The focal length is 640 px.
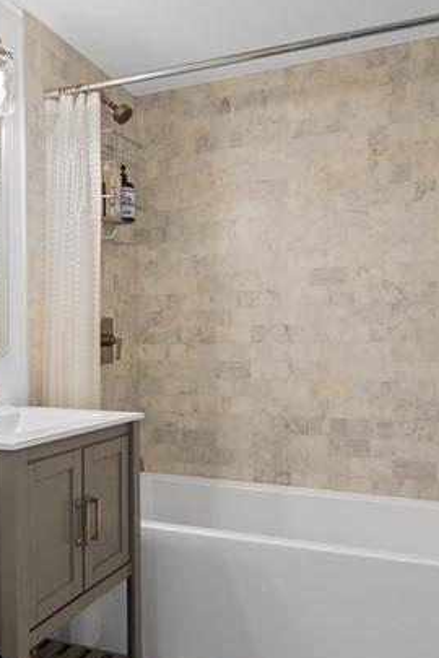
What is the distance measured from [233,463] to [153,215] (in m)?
1.35

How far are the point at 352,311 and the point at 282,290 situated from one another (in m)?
0.34

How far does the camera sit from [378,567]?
82.6 inches

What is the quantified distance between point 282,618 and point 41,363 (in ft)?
4.24

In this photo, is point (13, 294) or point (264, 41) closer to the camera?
point (13, 294)

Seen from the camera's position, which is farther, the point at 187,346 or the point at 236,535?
the point at 187,346

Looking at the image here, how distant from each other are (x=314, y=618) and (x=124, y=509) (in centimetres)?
75

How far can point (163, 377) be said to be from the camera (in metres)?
3.33

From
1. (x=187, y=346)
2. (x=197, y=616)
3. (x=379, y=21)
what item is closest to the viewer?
(x=197, y=616)

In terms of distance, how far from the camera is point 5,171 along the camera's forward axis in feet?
7.61

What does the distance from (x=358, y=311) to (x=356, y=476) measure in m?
0.76

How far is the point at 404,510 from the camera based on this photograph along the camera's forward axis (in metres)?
2.84

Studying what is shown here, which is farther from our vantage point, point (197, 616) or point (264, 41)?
point (264, 41)

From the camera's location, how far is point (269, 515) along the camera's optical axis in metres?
3.03

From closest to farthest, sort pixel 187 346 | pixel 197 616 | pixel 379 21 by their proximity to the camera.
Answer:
pixel 197 616, pixel 379 21, pixel 187 346

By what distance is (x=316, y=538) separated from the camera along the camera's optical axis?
9.66 ft

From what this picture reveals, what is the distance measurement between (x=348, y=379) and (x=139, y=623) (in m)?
1.47

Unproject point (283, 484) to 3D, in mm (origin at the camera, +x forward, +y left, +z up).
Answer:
(3096, -302, -753)

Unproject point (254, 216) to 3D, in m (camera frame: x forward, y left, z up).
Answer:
(3.17, -0.16, 0.55)

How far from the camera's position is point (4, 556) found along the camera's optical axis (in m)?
1.46

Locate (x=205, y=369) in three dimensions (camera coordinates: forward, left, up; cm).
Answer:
(326, 8, -21)

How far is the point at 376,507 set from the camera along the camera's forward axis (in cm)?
287

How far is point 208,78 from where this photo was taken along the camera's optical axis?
3223 millimetres
